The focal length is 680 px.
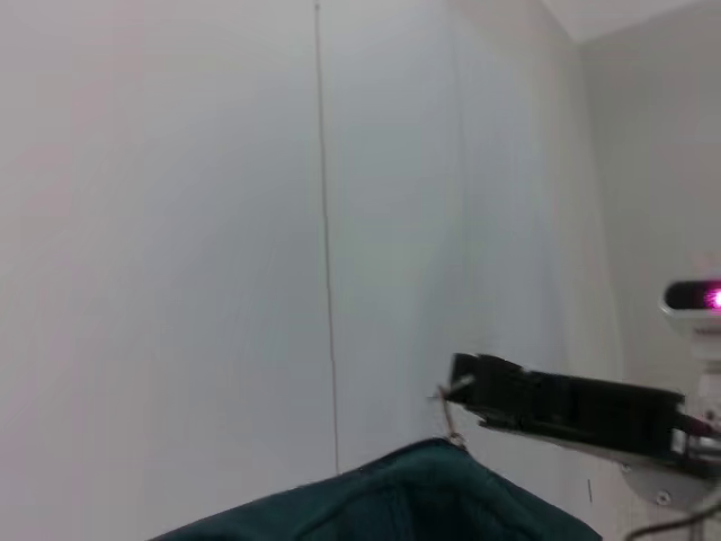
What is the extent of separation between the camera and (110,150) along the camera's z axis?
54.5cm

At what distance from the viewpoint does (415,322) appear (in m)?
0.863

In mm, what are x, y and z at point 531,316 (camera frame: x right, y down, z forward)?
(301, 72, 1164)

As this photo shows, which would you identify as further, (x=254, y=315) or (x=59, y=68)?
(x=254, y=315)

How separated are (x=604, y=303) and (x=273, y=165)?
3.424ft

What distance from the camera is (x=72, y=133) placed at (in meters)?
0.521

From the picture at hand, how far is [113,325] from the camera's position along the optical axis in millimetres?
518

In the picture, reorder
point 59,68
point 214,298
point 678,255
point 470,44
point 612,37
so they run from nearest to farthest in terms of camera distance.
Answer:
point 59,68, point 214,298, point 470,44, point 678,255, point 612,37

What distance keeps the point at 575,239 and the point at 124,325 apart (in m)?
1.113

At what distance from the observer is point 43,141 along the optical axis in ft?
1.640

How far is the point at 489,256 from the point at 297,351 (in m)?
0.488

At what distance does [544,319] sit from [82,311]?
0.892 meters

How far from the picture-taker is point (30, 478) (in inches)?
17.72

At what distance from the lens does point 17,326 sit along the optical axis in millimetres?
461

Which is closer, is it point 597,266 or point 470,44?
point 470,44

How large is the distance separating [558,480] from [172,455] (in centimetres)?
78.0

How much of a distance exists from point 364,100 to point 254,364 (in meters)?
0.395

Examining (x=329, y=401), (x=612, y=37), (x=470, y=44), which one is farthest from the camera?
(x=612, y=37)

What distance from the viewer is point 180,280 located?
57.7cm

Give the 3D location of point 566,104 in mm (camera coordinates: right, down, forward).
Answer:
(475, -378, 1542)

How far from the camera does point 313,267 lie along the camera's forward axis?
0.721m

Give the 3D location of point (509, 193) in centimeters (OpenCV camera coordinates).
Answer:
(27.1, -13.9, 118.9)

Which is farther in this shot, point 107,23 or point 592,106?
point 592,106
